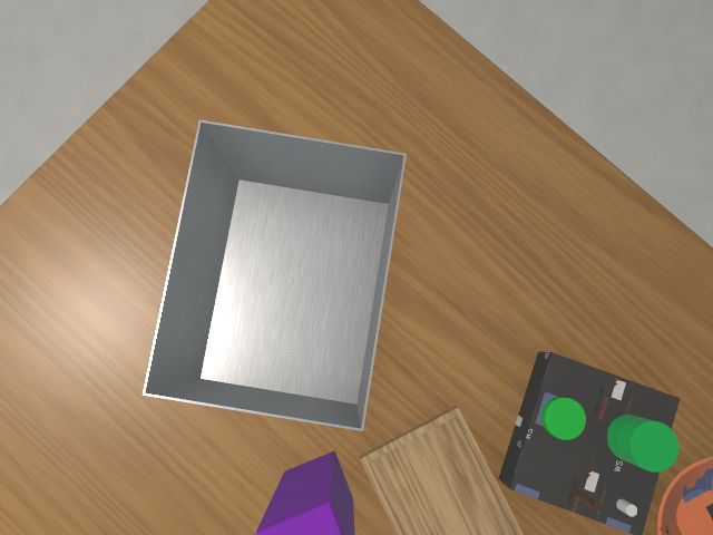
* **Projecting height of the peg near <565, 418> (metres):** 0.009
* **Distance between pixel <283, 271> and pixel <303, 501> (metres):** 0.208
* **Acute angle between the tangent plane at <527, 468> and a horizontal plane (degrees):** 0
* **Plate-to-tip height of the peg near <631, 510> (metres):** 0.016
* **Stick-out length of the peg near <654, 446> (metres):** 0.037
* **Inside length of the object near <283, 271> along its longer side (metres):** 0.179
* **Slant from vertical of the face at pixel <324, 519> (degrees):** 90
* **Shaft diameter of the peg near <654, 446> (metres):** 0.037
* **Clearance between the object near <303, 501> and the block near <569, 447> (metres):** 0.125
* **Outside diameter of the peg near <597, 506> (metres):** 0.006
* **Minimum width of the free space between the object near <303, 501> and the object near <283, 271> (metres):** 0.040
